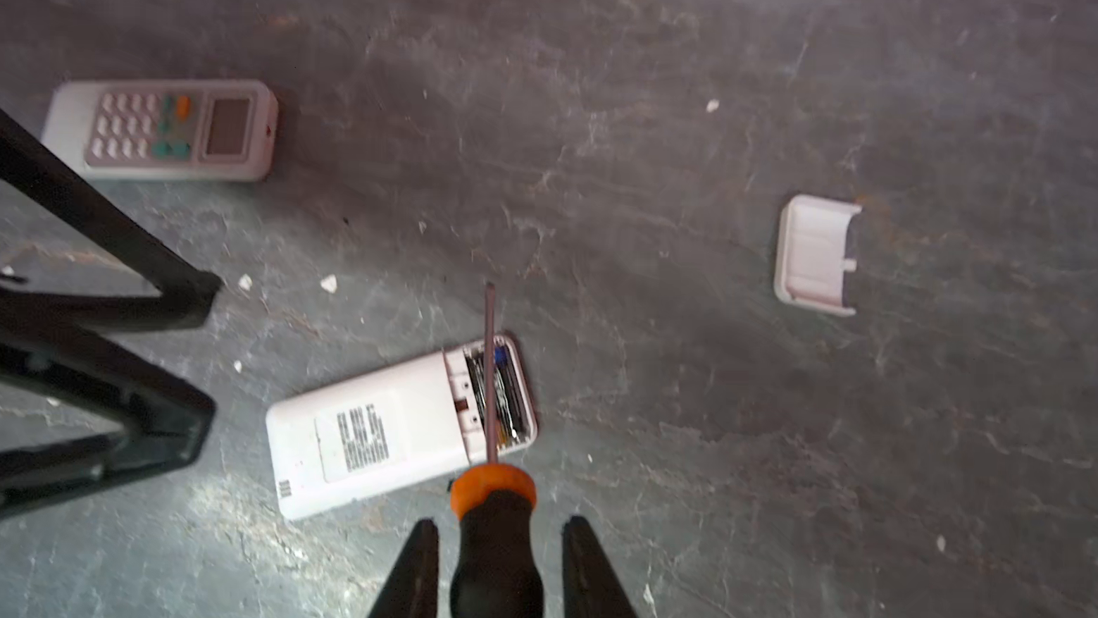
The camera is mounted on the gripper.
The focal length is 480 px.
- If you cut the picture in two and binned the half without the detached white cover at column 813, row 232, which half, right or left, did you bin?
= left
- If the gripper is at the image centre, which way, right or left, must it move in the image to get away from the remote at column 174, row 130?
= right
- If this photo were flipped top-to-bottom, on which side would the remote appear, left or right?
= left
